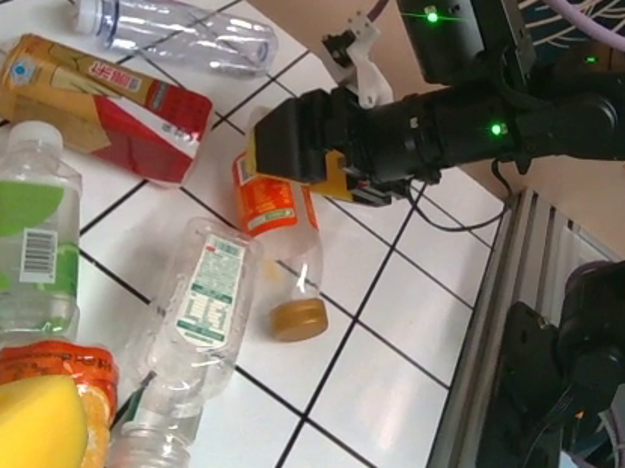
Depth of the spot at (157, 273) from the viewer? I need it in millimeters. Number only.
436
Please report the distance between the lens and the spot at (155, 288). I need it in millimeters. Number only.
429
The orange-labelled bottle at pixel (273, 217): more than 1000 mm from the lens or not?
no
I want the depth gap: how far behind the spot at (579, 79) is the spot at (252, 464)? I need it in millimeters. Number only.
53
What's nearer the camera in this picture, the spot at (161, 197) or the spot at (497, 294)?
spot at (161, 197)
What distance is there between the spot at (161, 197) and the orange-labelled bottle at pixel (273, 217)? I need it in millimeters. Number only.
95
How far do you reckon the spot at (579, 79) is from the spot at (155, 288)? I need it in millimeters. Number only.
310
